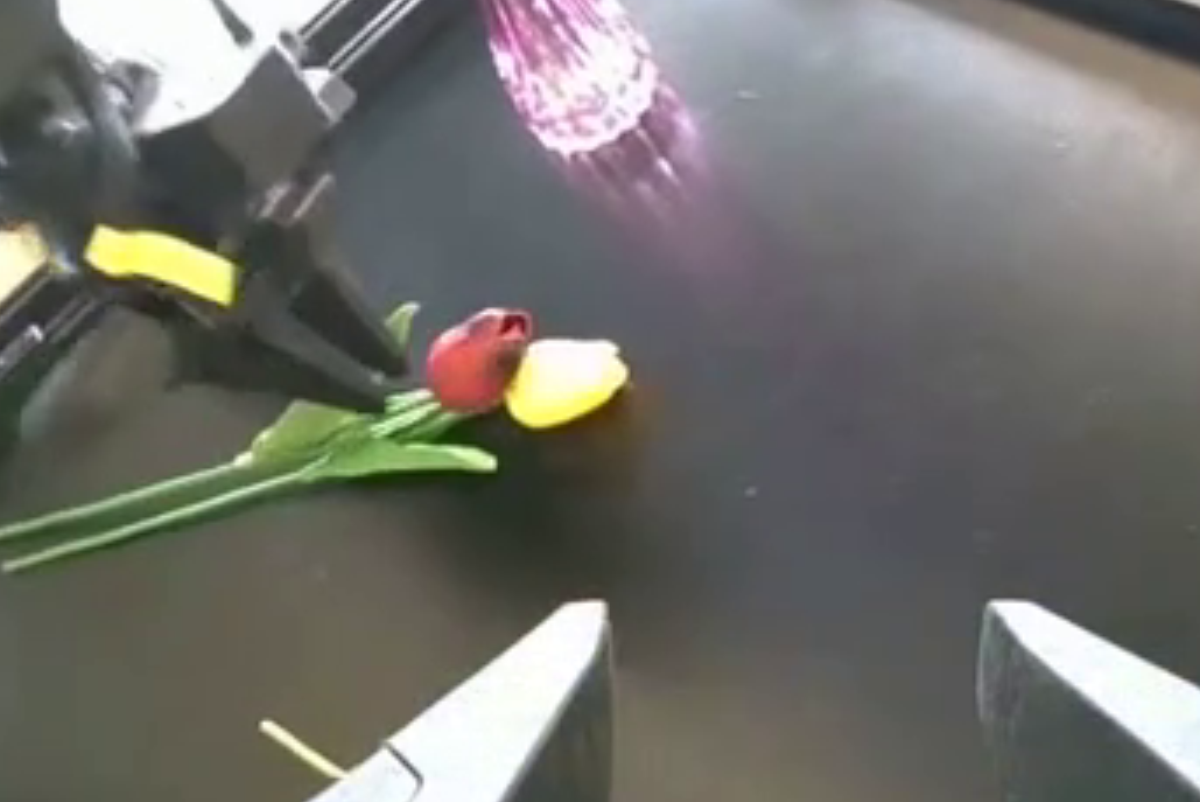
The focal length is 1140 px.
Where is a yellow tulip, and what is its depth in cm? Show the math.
Location: (572, 379)
Edges: (509, 385), (624, 385)
Span in the image = 624 - 509 = 115 px
True span ~ 4.7 cm
Depth = focal length * true span / span in the image = 1140 * 4.7 / 115 = 46.6 cm
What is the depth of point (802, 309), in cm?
45.6
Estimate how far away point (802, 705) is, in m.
0.372
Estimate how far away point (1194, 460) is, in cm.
36.6
